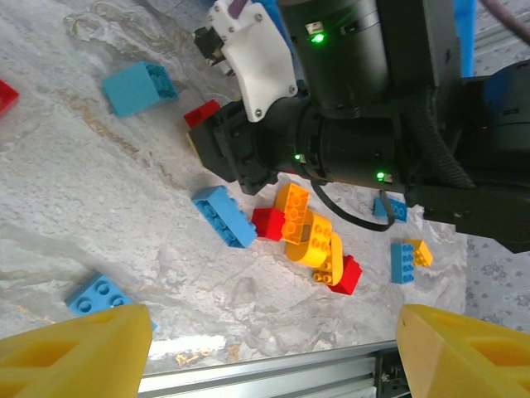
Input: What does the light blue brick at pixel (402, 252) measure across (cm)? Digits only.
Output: 3.6
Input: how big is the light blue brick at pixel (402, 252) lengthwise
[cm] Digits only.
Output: 6.3
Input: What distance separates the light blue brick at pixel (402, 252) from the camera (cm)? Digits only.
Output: 51.5
